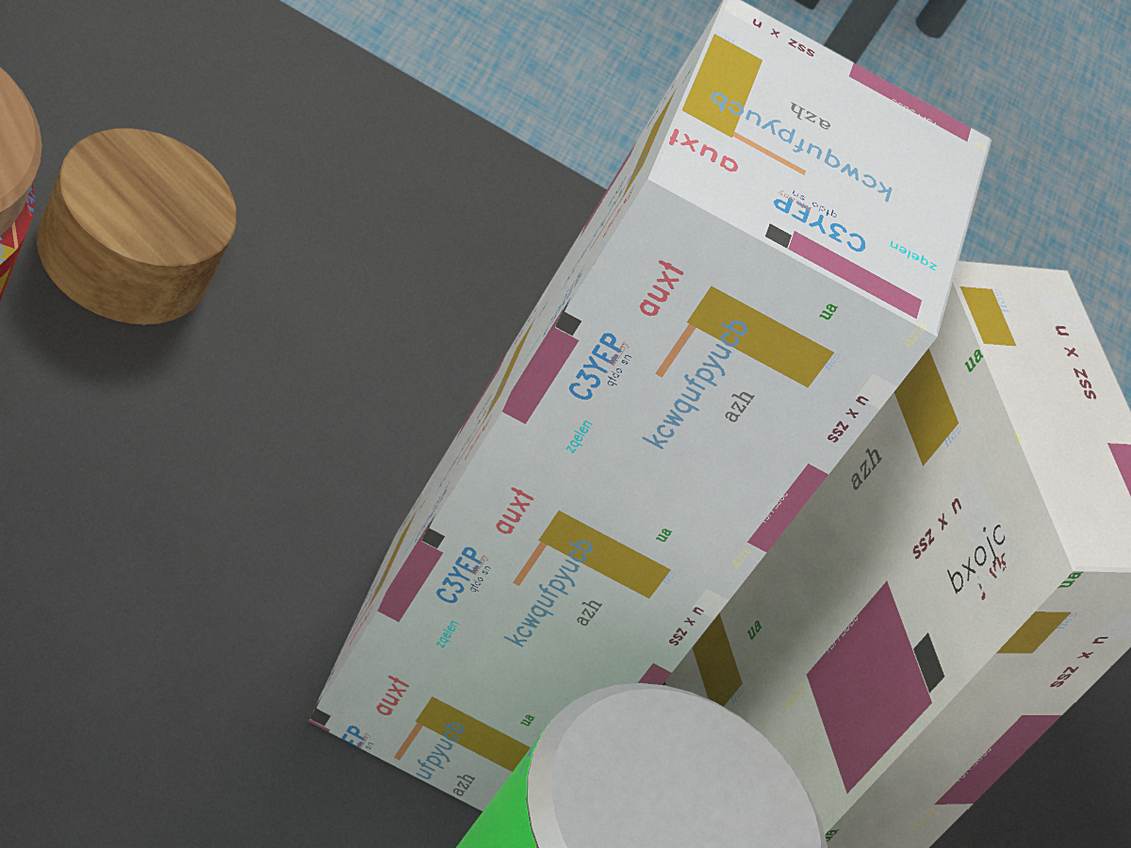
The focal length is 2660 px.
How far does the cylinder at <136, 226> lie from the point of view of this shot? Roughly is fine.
745 millimetres
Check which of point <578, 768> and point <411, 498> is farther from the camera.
point <411, 498>
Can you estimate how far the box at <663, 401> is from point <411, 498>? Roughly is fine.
187 millimetres
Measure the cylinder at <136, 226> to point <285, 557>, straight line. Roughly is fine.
103 millimetres
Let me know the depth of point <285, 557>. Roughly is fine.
730 millimetres
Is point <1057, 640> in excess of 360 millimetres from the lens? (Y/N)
Y
